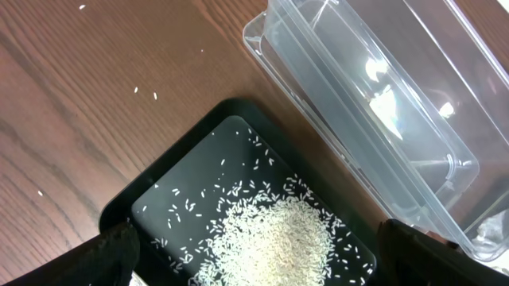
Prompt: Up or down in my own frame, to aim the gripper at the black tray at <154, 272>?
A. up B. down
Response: B.

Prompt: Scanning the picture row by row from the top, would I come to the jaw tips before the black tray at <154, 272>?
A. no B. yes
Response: B.

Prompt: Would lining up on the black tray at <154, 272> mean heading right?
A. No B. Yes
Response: A.

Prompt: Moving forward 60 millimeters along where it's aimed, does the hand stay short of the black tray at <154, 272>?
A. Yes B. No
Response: A.

